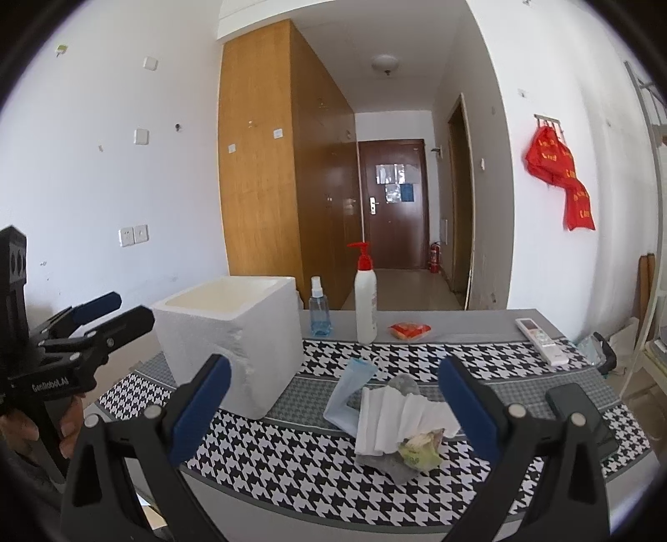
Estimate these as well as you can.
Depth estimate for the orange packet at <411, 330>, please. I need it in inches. 19.4 inches
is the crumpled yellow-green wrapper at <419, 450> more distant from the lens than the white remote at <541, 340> no
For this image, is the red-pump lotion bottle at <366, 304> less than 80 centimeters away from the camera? yes
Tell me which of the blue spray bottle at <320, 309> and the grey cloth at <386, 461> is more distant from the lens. the blue spray bottle
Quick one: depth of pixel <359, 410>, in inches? 12.9 inches
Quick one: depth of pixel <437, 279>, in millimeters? 3335 millimeters
